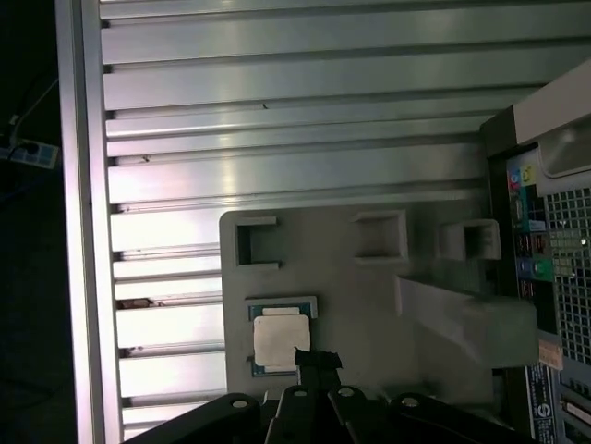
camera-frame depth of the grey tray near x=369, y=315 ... 29.8 cm.
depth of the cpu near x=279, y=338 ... 28.1 cm.
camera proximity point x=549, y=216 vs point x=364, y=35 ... Point x=549, y=216.
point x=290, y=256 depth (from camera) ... 29.9 cm.
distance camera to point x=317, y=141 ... 31.0 cm.
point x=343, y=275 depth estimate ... 29.9 cm.
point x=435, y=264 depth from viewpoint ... 30.1 cm.
